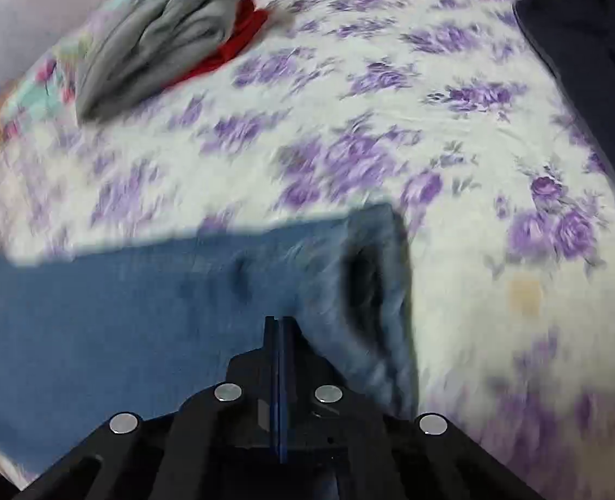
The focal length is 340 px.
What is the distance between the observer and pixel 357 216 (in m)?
0.13

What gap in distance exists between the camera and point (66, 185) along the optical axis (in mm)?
277

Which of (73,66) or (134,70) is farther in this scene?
(73,66)

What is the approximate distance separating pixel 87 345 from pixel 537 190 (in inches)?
8.97

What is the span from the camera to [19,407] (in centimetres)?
12.7

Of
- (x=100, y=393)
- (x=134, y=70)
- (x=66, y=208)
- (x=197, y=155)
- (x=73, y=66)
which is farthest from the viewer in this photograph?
(x=73, y=66)

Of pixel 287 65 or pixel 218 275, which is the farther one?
pixel 287 65

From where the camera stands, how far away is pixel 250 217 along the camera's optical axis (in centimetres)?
16.1

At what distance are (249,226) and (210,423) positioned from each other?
0.11 m

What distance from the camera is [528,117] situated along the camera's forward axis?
143 mm

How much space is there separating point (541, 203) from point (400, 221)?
64 mm

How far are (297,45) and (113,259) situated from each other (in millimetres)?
245

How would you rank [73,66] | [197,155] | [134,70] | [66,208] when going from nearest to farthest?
[197,155], [66,208], [134,70], [73,66]

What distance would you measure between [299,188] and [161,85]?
0.26 metres

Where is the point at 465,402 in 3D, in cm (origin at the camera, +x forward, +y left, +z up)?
(8.8, -5.0, -4.7)

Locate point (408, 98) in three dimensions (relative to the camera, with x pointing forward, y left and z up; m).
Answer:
(0.180, -0.062, 0.090)

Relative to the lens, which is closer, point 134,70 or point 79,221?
point 79,221

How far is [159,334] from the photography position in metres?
0.14

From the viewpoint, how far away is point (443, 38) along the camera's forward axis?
214 mm

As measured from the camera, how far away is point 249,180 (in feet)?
0.58

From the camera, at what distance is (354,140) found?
0.17 metres

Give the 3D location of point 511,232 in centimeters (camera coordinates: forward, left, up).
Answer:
(11.4, -8.0, 0.6)

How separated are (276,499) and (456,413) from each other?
0.201ft
